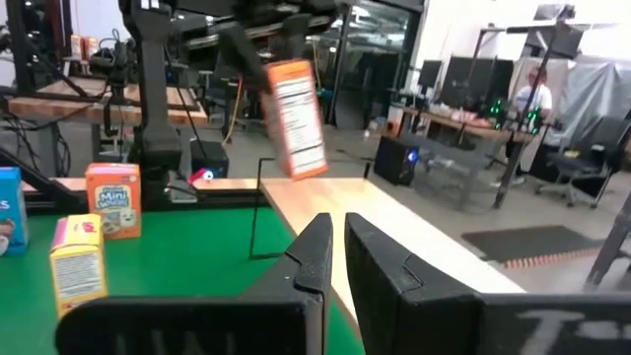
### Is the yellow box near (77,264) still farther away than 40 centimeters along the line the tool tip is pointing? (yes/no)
no

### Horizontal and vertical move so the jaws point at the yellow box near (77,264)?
left by 24.9 centimeters, then down by 13.8 centimeters

